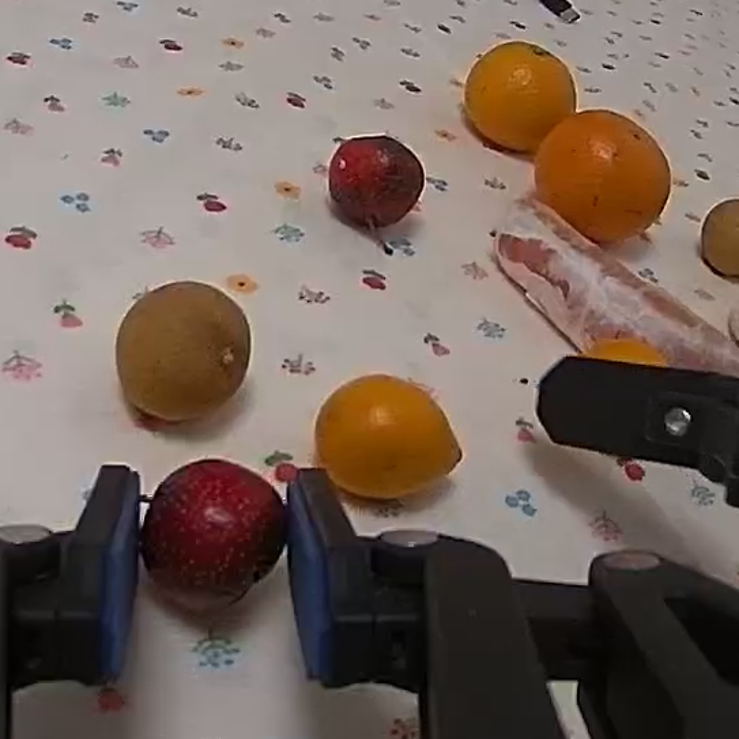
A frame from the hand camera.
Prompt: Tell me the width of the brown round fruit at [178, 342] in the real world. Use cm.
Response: 2.6

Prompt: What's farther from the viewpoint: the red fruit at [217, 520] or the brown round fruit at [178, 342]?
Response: brown round fruit

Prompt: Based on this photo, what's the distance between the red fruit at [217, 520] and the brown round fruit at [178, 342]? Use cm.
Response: 5.2

